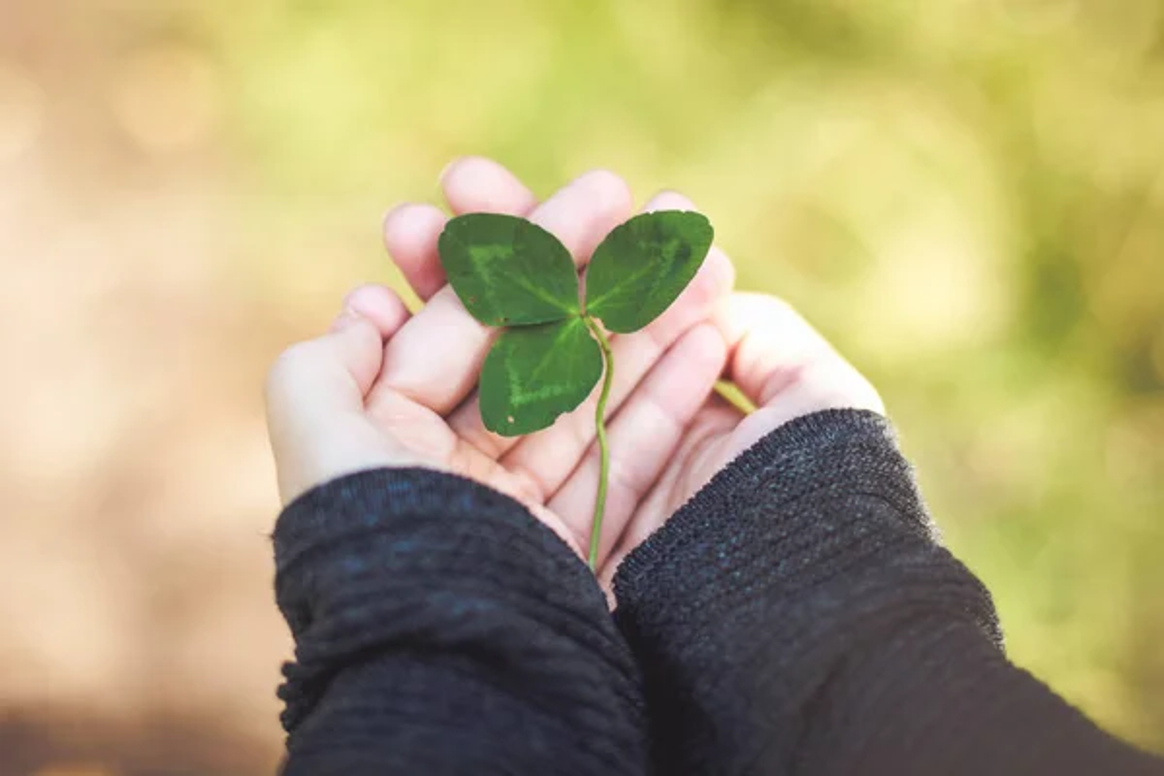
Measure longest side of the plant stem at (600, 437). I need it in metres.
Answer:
Approx. 0.060m.
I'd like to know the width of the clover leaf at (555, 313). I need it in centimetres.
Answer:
Approx. 6.4cm.
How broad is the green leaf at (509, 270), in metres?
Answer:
Approx. 0.026m.
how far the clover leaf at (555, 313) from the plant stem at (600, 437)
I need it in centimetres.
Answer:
Approx. 3.2cm.
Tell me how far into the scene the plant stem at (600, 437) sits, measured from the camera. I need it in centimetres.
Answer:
Approx. 41.2cm.
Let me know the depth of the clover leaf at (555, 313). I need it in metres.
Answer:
Approx. 0.410m.
